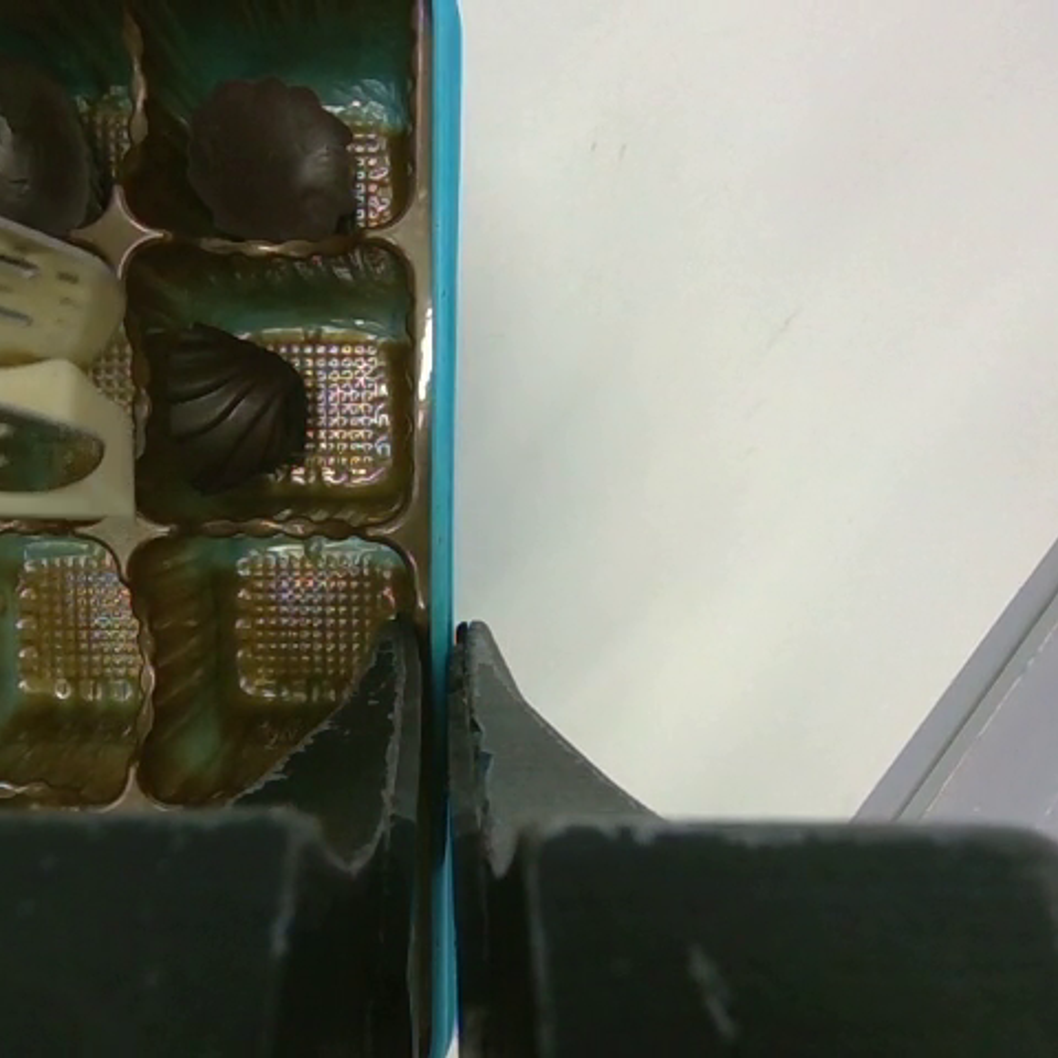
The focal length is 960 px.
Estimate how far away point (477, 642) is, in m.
0.130
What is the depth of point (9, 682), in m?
0.187
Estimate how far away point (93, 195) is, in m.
0.169
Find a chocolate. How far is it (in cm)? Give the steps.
Location: (270, 144)
Opposite edges: (265, 80), (275, 241)
Apparent size = sqrt((275 - 265)^2 + (241 - 80)^2) = 161 px
Actual size: about 2.7 cm
Distance = focal length * actual size / apparent size = 960 * 2.7 / 161 = 16.1 cm
